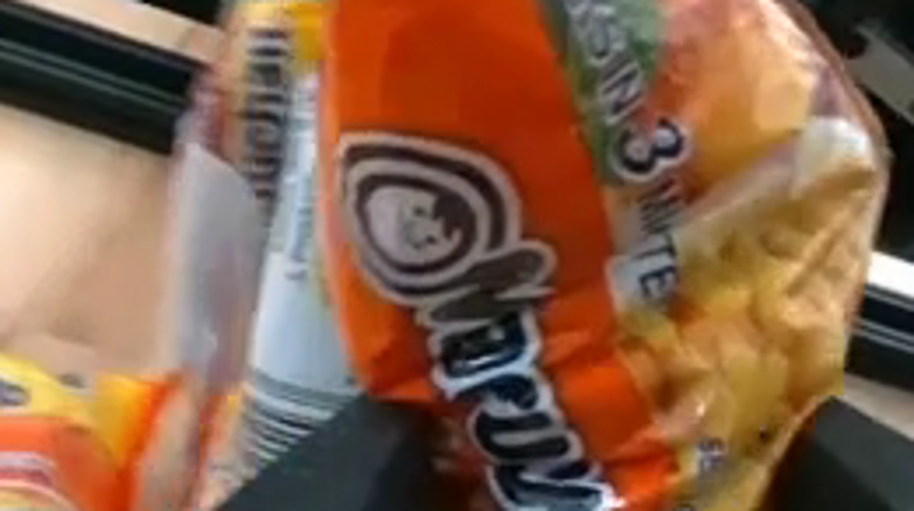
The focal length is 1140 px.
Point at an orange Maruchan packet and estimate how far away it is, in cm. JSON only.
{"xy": [607, 141], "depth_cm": 8.8}
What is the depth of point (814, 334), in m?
0.094
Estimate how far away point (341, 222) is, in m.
0.093
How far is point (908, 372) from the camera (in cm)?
54.9
